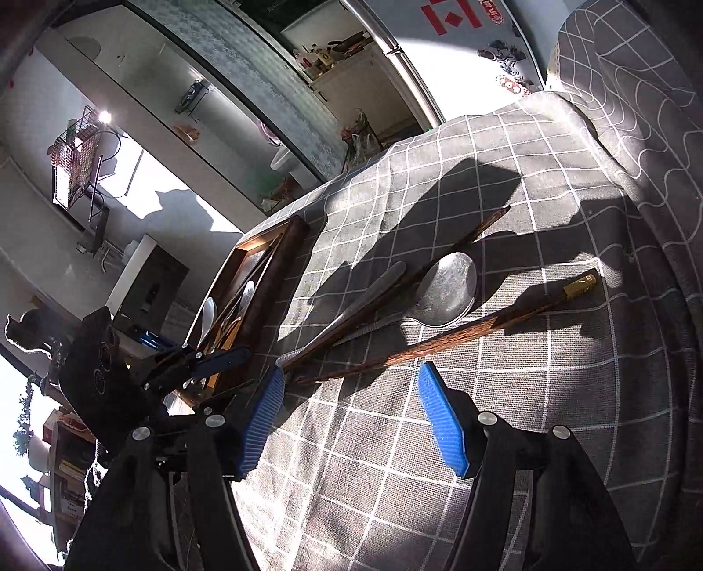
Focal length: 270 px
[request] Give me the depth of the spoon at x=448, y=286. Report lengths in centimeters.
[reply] 16.1 cm, roughly.
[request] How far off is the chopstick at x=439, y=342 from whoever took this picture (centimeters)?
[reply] It's 15.4 cm away.
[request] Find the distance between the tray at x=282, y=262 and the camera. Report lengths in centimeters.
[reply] Somewhere near 32.9 cm.
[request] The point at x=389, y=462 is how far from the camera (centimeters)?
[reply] The depth is 13.6 cm.
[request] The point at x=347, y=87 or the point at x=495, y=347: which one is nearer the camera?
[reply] The point at x=495, y=347 sits closer.
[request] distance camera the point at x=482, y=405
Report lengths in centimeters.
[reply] About 12.4 cm from the camera.
